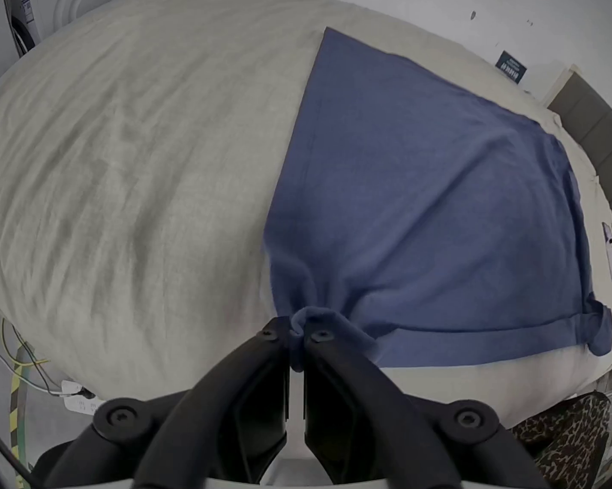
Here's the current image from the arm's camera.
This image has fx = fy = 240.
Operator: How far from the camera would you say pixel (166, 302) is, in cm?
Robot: 13.3 centimetres
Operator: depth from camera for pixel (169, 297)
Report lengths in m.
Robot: 0.135 metres
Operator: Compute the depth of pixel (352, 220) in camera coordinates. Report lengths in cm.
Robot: 17.8 centimetres
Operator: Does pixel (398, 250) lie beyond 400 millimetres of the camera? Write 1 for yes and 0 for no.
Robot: 0
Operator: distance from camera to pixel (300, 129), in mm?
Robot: 206 millimetres
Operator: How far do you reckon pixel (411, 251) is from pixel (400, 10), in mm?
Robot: 1101 millimetres
